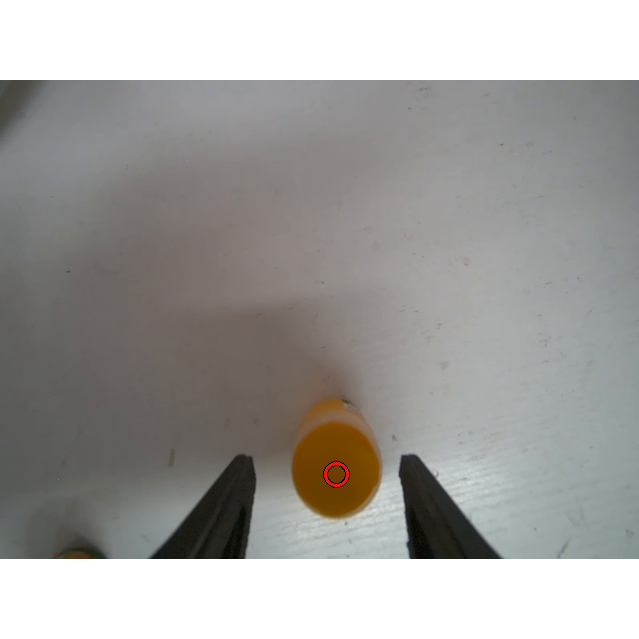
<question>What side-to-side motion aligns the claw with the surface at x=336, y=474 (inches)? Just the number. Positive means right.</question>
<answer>0.1</answer>
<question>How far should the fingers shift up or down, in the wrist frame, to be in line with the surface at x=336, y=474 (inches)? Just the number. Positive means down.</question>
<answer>0.1</answer>
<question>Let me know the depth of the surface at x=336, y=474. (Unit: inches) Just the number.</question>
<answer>3.7</answer>
